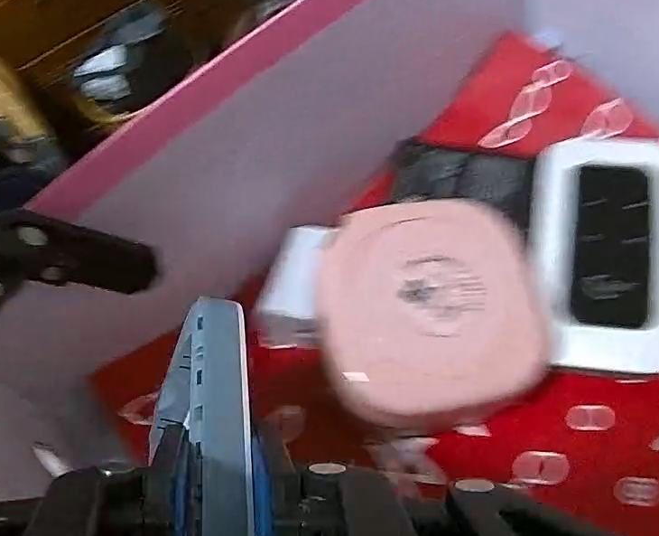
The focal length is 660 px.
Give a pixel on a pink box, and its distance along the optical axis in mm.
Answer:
(272, 48), 217 mm

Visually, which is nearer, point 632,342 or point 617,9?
point 632,342

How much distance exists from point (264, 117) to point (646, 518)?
0.612ft

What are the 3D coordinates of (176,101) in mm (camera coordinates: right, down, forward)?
(-47, -53, 204)

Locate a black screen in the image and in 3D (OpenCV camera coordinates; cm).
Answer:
(616,253), at (10.8, -0.6, 23.7)

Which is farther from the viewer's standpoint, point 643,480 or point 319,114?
point 319,114

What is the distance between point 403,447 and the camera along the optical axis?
22.2cm

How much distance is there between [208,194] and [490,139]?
12.8 cm

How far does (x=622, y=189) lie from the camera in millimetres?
249

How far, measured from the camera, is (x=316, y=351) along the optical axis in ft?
0.82

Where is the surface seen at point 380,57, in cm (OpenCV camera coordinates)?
(2.2, -8.2, 25.5)

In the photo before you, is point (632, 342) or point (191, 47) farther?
point (191, 47)

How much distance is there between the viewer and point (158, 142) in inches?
8.23

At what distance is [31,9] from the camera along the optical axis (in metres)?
1.00

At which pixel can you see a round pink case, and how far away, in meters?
(434, 315), 0.216 meters

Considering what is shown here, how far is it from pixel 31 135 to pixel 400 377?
3.113 feet

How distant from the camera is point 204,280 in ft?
0.87

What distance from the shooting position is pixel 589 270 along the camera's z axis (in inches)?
9.35

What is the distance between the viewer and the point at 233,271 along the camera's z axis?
0.27 m

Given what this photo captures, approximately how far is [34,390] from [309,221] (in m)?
0.13
